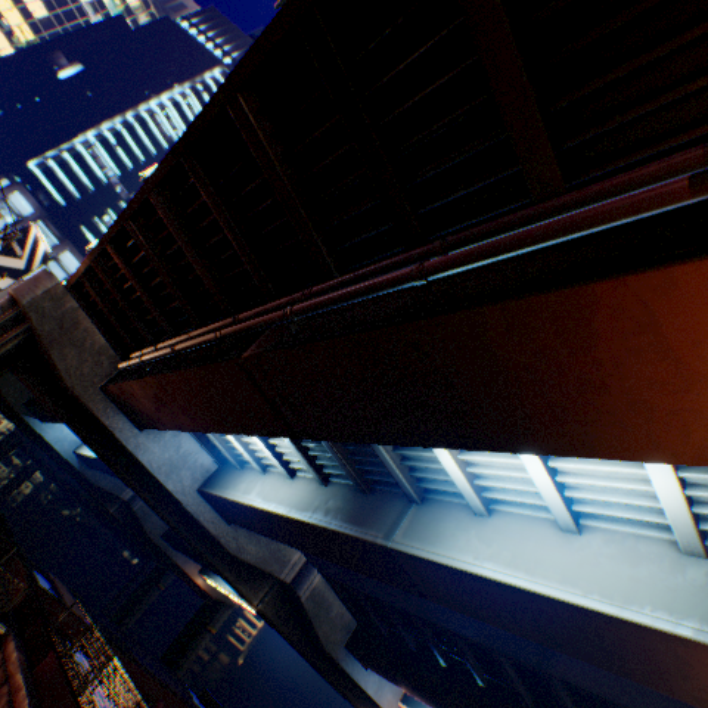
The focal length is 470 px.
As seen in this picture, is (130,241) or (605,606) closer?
(605,606)

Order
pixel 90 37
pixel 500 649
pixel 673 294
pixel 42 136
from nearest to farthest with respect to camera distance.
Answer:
pixel 673 294
pixel 500 649
pixel 42 136
pixel 90 37

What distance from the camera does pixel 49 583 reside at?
96.3 feet

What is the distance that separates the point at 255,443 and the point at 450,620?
9459 mm

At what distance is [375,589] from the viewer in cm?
1944

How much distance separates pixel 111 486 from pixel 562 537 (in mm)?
40275

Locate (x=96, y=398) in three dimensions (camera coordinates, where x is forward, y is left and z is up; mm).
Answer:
(15941, 9215, -1640)

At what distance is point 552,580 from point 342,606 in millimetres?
17137

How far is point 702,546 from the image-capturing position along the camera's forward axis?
6.94 metres

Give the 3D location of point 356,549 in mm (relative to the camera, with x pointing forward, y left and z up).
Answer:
(11720, -17, -5010)

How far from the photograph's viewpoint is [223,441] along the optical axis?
56.1 feet

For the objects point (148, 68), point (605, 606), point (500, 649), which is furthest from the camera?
point (148, 68)

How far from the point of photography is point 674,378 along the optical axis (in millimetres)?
4176

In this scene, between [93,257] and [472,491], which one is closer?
[472,491]

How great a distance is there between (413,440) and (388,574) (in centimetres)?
625

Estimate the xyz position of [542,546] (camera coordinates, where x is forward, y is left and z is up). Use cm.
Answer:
(848, -328, -344)

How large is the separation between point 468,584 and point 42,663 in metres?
13.4

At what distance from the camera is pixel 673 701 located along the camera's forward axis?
11986 mm

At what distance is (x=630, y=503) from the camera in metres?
7.54

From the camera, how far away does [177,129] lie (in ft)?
204

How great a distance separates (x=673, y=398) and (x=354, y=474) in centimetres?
857

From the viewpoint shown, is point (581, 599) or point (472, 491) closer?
point (581, 599)

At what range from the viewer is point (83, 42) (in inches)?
2178
